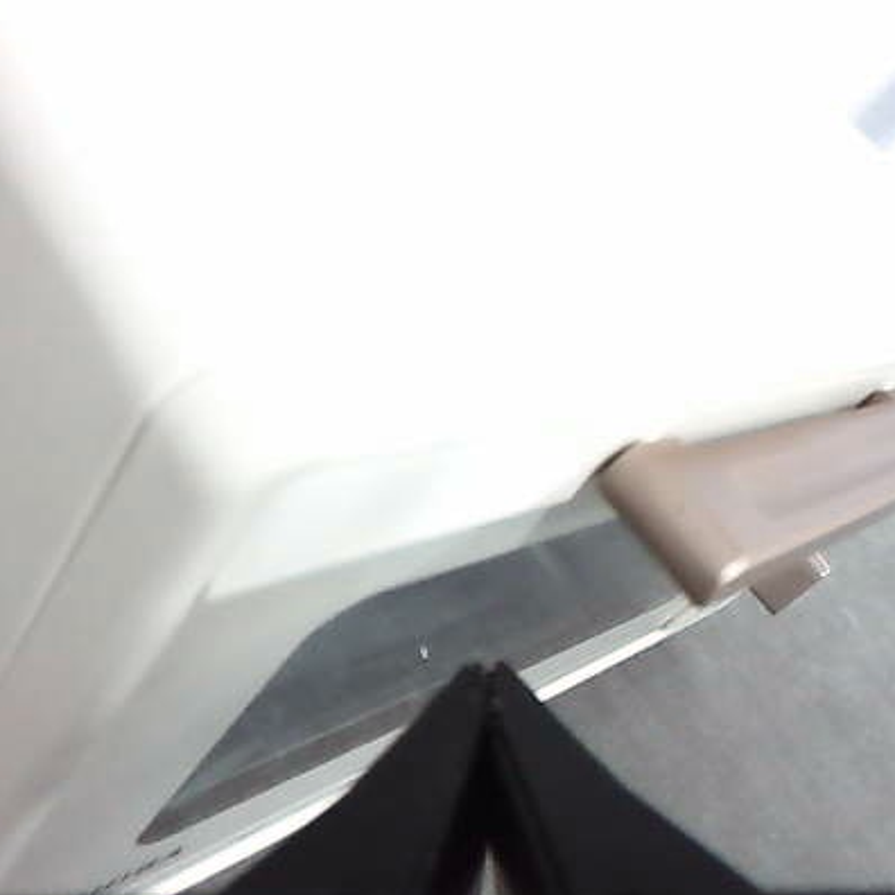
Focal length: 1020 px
Which way is the handle at column 771, row 498 from the gripper, left or right? Answer: right
how much further forward from the gripper tips to the handle at column 771, row 498
(Unit: centimeters) Answer: 6.8
